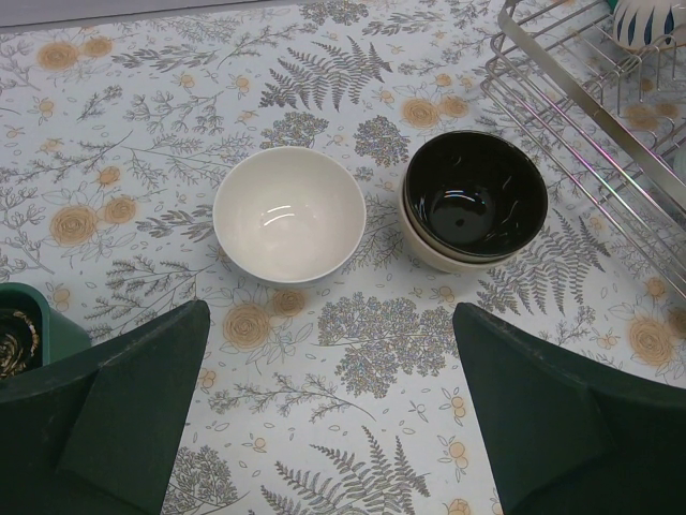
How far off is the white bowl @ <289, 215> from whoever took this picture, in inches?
Depth: 14.6in.
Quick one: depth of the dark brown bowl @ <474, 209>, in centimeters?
Estimated at 36.9cm.
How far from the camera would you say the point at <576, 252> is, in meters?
Depth: 0.408m.
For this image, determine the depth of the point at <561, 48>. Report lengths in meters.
Somewhere near 0.508m.
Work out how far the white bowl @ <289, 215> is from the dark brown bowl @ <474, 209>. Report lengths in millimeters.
162mm
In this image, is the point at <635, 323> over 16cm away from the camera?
yes
